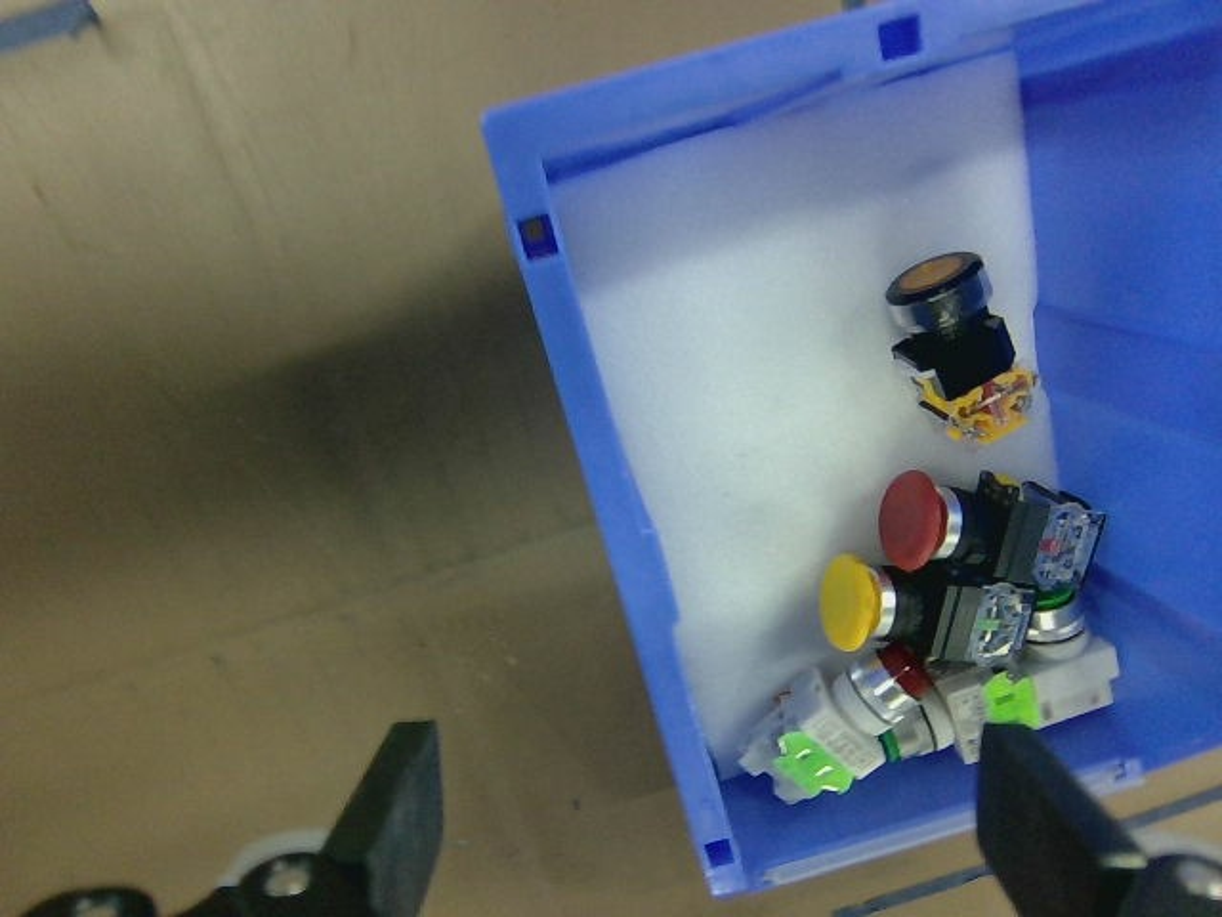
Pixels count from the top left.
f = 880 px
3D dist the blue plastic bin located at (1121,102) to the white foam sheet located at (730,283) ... 14.7 centimetres.
